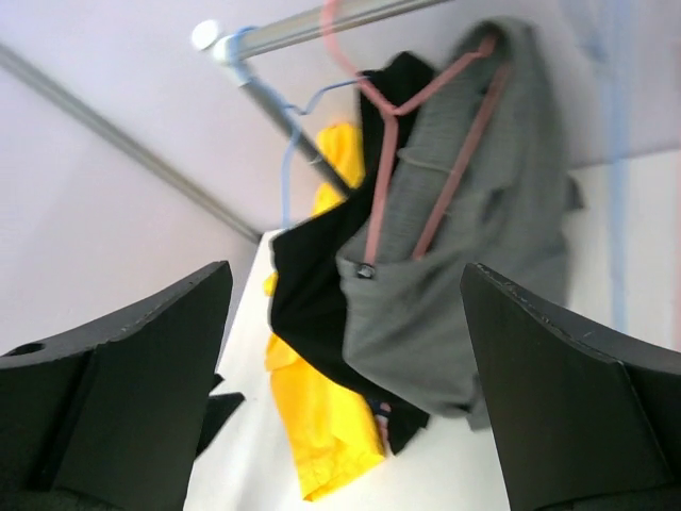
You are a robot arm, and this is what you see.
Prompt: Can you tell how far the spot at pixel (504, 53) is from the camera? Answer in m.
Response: Its depth is about 0.431 metres.

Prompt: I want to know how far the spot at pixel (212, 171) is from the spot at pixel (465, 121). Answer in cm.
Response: About 59.4 centimetres apart.

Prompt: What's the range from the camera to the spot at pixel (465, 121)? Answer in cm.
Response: The camera is 43.1 centimetres from the spot at pixel (465, 121).

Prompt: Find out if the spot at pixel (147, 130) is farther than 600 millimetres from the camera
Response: Yes

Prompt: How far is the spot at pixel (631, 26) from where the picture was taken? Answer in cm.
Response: The spot at pixel (631, 26) sits about 44.6 centimetres away.

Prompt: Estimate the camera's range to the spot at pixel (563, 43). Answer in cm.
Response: 47.4 centimetres.

